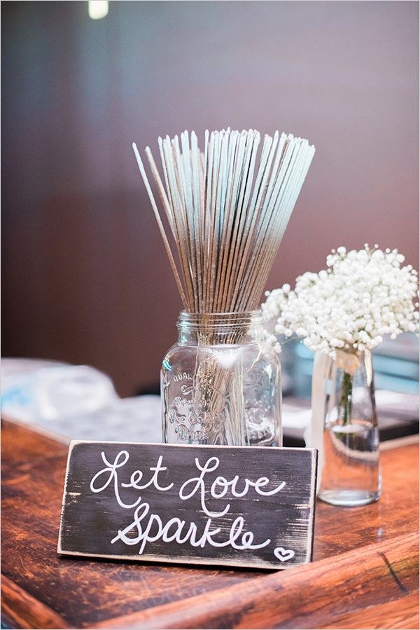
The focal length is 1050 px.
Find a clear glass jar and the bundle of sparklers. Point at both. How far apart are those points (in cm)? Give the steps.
Clear glass jar: pixel (347, 430), depth: about 101.7 cm
Bundle of sparklers: pixel (225, 211), depth: about 88.6 cm
Difference in the image plane: about 23.1 cm
Depth difference = 101.7 - 88.6 = 13.1 cm
Distance = sqrt(difference in the image plane^2 + depth difference^2) = sqrt(23.1^2 + 13.1^2) = 26.6 cm
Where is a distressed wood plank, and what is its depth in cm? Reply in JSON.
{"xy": [190, 504], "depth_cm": 85.5}
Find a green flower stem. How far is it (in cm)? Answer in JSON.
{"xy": [346, 397], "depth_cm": 102.2}
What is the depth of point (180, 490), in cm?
86.1
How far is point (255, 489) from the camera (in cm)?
85.0
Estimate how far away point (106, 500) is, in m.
0.87
